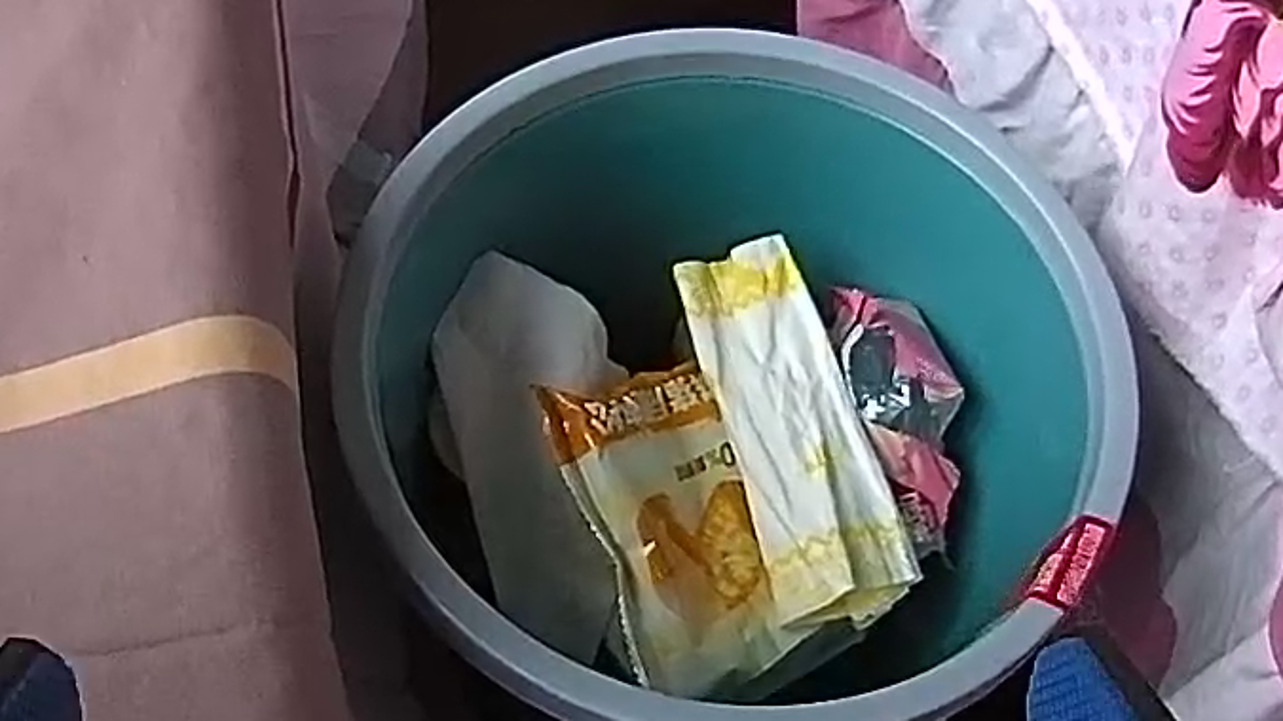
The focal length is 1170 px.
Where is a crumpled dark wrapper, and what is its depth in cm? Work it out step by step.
Position in the image: (898, 370)
Edges: (868, 290), (954, 511)
Span in pixels = √((954 - 868)² + (511 - 290)²) = 237 px
Actual span ≈ 8.3 cm
Distance from the camera = focal length · actual span / span in pixels = 1170 · 8.3 / 237 = 41.0 cm
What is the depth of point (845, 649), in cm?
38.6
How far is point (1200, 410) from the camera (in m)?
0.373
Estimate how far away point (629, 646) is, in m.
0.332
